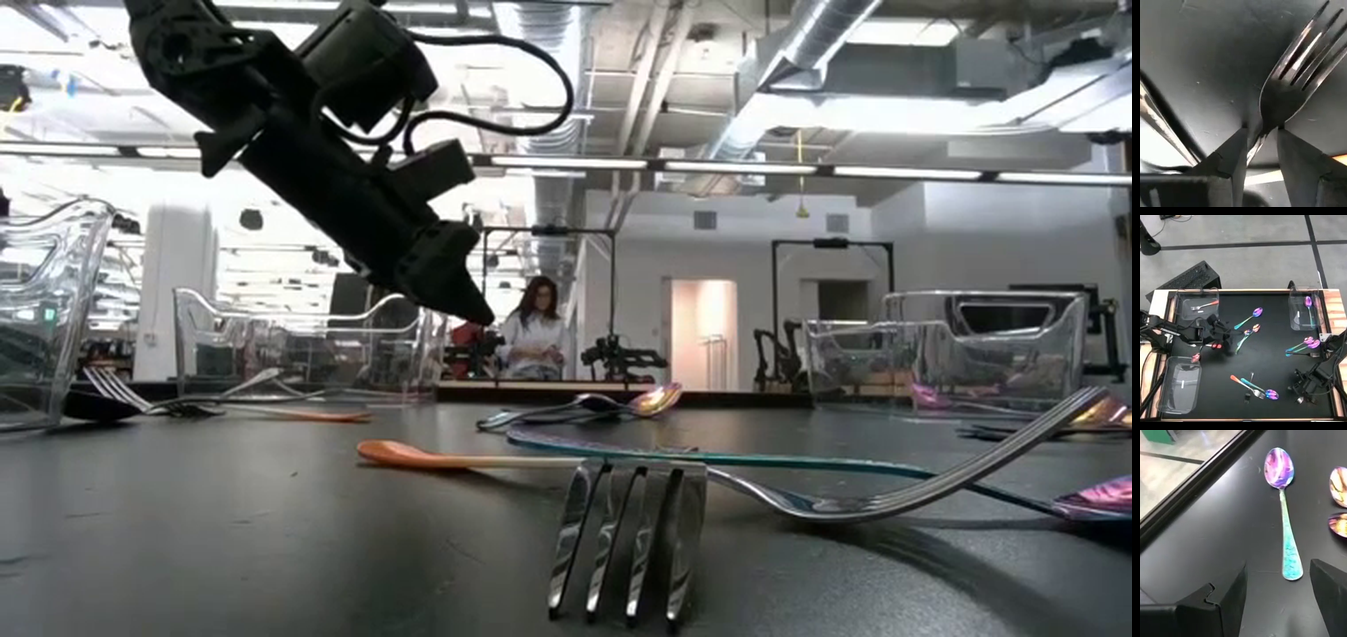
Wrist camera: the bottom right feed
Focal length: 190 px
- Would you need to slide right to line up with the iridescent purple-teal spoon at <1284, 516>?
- Yes.
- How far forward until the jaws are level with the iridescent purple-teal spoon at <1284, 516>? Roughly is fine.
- Along the tool axis, the iridescent purple-teal spoon at <1284, 516> sits beyond the tool tip by 13 centimeters.
